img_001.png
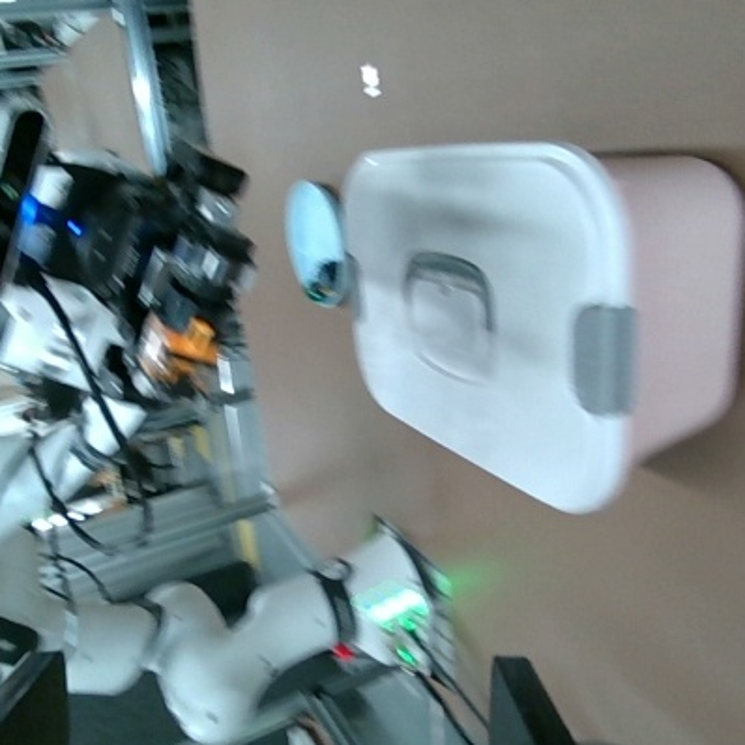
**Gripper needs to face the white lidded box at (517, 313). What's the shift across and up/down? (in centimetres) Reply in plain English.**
Shift 13.2 centimetres right and 8.5 centimetres up.

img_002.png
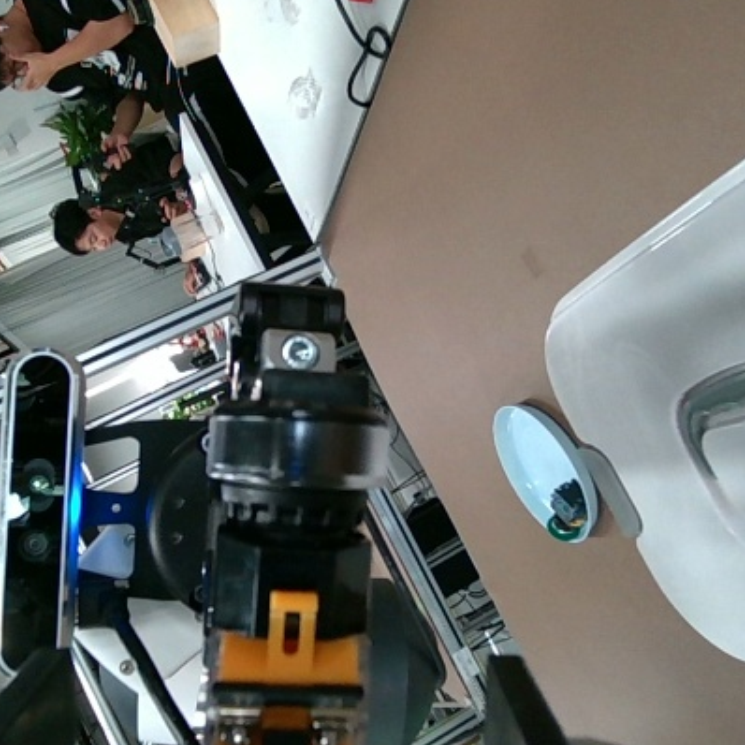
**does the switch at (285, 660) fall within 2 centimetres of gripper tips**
no

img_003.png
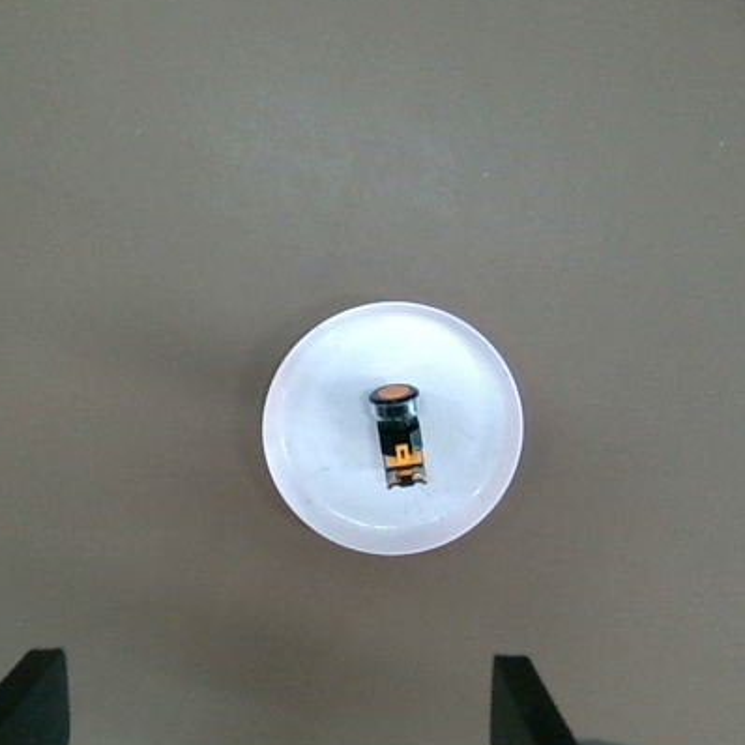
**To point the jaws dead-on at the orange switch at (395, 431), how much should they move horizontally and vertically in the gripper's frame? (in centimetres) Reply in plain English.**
You'd go 5.6 centimetres right and 0.6 centimetres up.

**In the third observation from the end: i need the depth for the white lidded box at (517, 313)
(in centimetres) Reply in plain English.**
The camera is 46.6 centimetres from the white lidded box at (517, 313).

